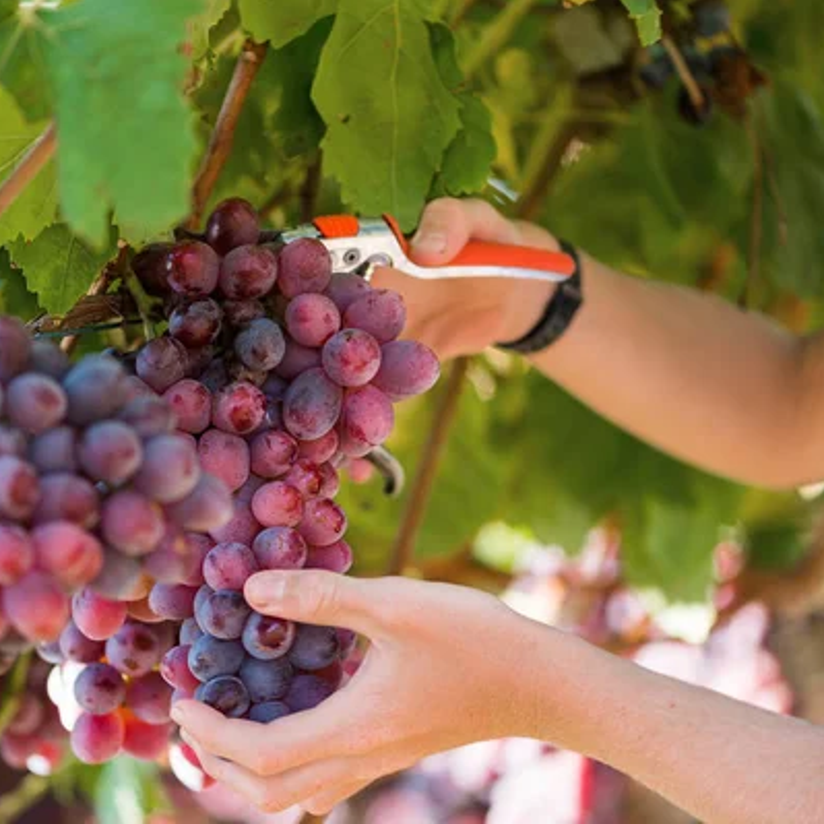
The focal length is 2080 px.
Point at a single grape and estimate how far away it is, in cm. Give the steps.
Pixel: (312, 405)
Opposite edges: (302, 438), (323, 370)
Size in pixels = sqrt((323 - 302)**2 + (438 - 370)**2) = 71 px
Physical size ~ 2.7 cm
Depth = focal length * physical size / size in pixels = 2080 * 2.7 / 71 = 79.1 cm
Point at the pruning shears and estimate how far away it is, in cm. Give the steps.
Pixel: (395, 252)
Opposite edges: (281, 234), (575, 271)
Size in pixels = sqrt((575 - 281)**2 + (271 - 234)**2) = 296 px
Physical size ~ 12.9 cm
Depth = focal length * physical size / size in pixels = 2080 * 12.9 / 296 = 90.6 cm
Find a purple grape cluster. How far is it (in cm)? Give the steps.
Pixel: (269, 442)
Opposite edges: (252, 211), (252, 719)
Size in pixels = 719 - 211 = 508 px
Physical size ~ 19.6 cm
Depth = focal length * physical size / size in pixels = 2080 * 19.6 / 508 = 80.3 cm
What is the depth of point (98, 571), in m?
0.664
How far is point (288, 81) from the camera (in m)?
0.981
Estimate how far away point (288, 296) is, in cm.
82.1
